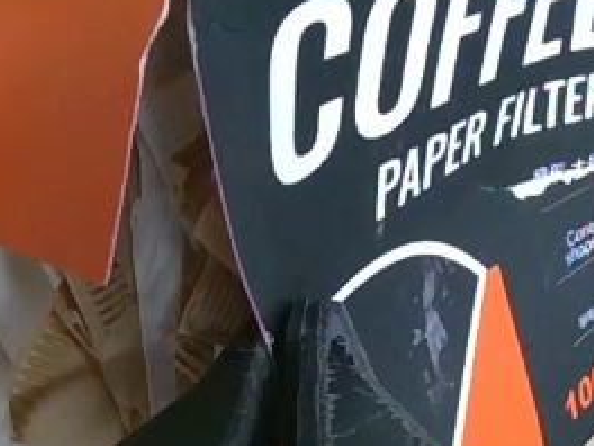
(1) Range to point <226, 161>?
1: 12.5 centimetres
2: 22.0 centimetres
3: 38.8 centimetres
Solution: 1
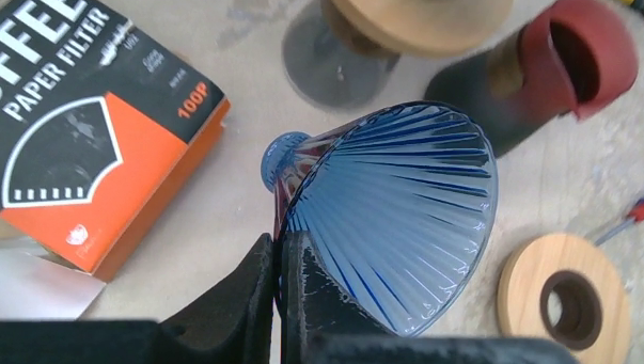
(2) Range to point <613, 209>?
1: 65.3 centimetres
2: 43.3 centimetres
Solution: 2
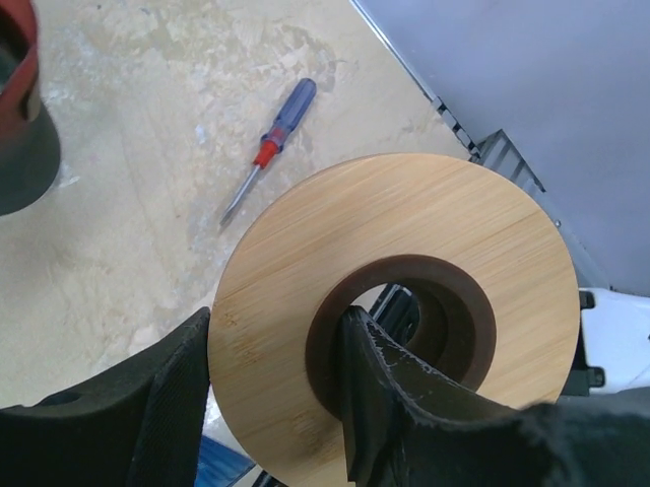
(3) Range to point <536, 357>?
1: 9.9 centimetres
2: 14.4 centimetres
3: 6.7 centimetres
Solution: 2
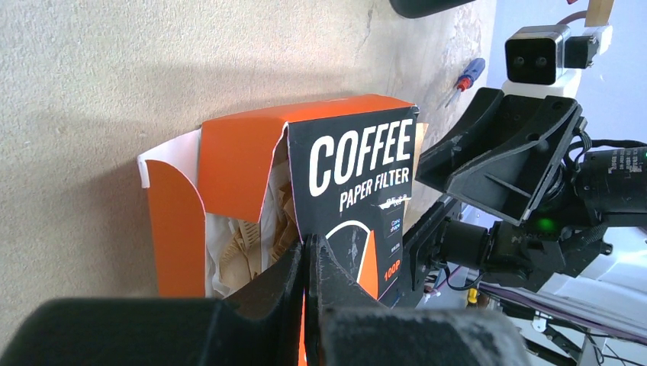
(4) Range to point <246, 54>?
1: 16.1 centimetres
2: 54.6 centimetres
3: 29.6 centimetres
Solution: 1
